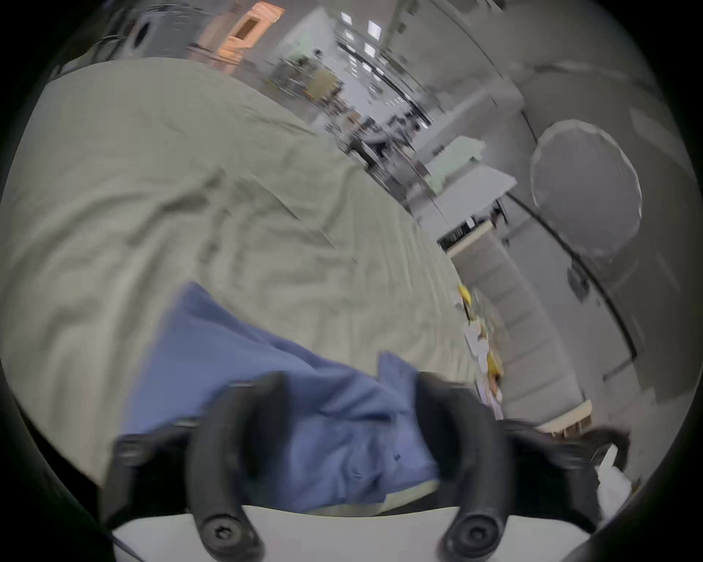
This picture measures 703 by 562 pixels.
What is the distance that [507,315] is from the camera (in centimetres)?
81.1

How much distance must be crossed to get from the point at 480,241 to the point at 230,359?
1378 millimetres

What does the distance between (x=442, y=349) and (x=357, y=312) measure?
29.5 cm

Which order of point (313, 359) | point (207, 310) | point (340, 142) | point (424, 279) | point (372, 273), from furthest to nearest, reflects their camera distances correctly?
1. point (340, 142)
2. point (424, 279)
3. point (372, 273)
4. point (313, 359)
5. point (207, 310)

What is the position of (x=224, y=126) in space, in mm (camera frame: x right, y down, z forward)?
(-257, -315, 290)

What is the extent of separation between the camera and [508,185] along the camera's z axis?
2093 millimetres

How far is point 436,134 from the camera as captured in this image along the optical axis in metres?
4.294

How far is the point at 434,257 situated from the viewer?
93.8 centimetres

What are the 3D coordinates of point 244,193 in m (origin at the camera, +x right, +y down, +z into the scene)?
(-0.148, -0.122, 0.246)

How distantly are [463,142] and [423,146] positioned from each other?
1.455 metres

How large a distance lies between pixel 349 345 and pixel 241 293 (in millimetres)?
140

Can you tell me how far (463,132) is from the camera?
421.3 centimetres

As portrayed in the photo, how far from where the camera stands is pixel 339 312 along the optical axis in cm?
26.8

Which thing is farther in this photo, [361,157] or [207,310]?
[361,157]

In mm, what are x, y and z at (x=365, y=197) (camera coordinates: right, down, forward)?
(43, -273, 637)

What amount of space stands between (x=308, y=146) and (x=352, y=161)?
36.7 centimetres

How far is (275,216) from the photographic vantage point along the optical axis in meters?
0.272

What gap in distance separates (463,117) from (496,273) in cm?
570.9

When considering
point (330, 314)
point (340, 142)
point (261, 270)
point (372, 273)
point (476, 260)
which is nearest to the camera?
point (261, 270)

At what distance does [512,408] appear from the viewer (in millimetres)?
581

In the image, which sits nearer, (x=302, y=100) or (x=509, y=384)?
(x=509, y=384)

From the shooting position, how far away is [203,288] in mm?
150

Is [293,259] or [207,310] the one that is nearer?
[207,310]
